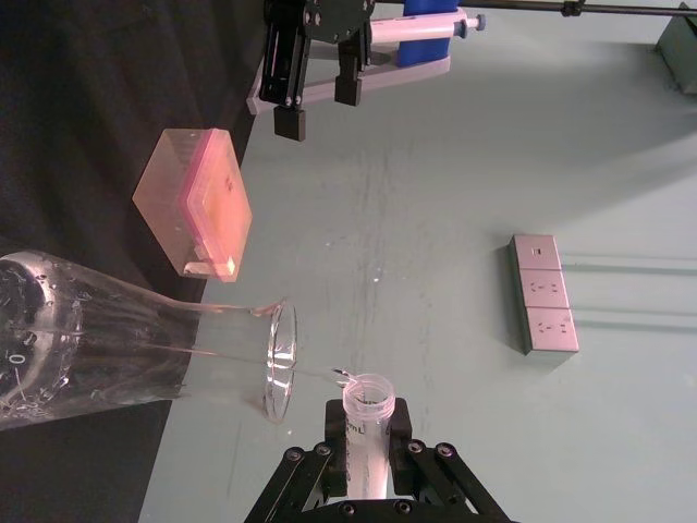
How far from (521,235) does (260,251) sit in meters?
0.55

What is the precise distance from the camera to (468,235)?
3.091 ft

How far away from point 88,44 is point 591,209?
1026 millimetres

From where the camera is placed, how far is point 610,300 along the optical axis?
0.87m

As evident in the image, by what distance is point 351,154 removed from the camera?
1.06 m

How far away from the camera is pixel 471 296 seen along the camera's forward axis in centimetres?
86.6

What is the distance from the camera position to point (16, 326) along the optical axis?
142 millimetres

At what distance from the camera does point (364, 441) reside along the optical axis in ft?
0.49

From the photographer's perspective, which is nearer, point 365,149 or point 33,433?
point 33,433

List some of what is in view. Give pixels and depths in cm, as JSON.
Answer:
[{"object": "test tube", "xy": [369, 414], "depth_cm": 14.8}]

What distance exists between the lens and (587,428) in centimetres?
73.7

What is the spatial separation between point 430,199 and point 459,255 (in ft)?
0.51

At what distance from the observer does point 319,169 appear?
40.70 inches

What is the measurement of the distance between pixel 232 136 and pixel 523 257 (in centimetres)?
62.5

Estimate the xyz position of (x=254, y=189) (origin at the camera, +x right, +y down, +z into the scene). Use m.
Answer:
(-0.217, -0.172, 1.004)

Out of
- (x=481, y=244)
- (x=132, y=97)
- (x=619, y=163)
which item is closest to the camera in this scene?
(x=132, y=97)

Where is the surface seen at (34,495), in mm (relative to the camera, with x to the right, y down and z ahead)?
(-181, 134, 246)
